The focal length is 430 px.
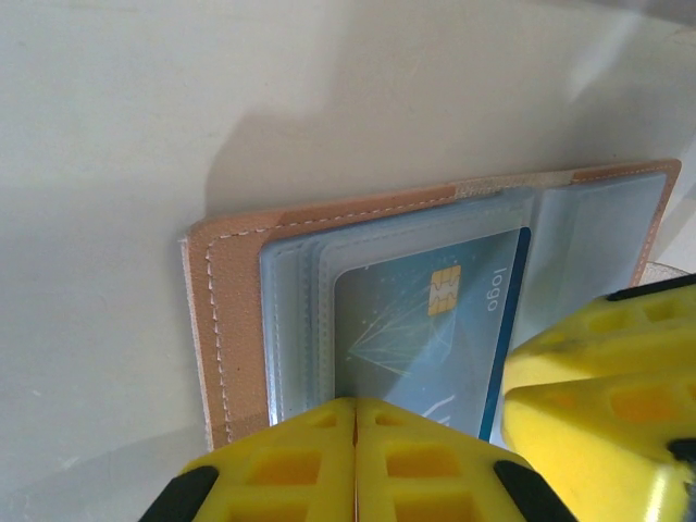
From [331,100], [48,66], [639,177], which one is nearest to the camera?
[48,66]

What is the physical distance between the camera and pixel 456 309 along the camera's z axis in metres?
0.10

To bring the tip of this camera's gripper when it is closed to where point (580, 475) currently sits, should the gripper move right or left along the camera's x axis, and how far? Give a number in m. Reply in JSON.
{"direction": "right", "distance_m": 0.042}

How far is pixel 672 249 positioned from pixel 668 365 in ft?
0.40

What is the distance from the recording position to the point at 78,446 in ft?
0.25

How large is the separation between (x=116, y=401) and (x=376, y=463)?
0.155ft

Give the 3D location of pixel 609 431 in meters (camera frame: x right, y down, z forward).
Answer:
(0.046, 0.030, 0.074)

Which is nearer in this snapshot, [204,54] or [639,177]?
[204,54]

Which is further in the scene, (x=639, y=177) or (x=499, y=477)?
(x=639, y=177)

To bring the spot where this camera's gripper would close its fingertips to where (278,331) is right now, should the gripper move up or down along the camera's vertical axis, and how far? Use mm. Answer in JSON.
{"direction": "up", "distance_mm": 22}

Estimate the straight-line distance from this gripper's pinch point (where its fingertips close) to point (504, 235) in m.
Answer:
0.06

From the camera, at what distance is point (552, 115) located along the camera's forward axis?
10.9cm

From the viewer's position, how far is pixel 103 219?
2.50 inches

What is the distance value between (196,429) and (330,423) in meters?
0.03

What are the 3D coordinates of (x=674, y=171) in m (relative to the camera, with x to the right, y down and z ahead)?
(0.120, -0.033, 0.155)

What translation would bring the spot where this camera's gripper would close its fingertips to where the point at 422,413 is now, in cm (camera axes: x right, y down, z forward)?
(1.7, 0.4, 1.5)

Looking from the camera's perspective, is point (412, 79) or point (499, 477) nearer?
point (499, 477)

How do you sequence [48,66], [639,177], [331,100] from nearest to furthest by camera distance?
[48,66] → [331,100] → [639,177]

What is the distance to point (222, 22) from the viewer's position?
62 mm

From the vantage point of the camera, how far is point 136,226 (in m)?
0.07

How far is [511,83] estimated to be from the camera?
0.10 metres

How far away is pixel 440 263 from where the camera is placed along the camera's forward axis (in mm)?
93

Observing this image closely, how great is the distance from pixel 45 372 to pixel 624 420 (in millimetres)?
98

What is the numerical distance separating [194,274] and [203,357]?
0.02 meters

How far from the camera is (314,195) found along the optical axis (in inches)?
3.19

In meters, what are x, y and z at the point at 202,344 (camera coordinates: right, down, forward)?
(-0.026, 0.015, 0.077)
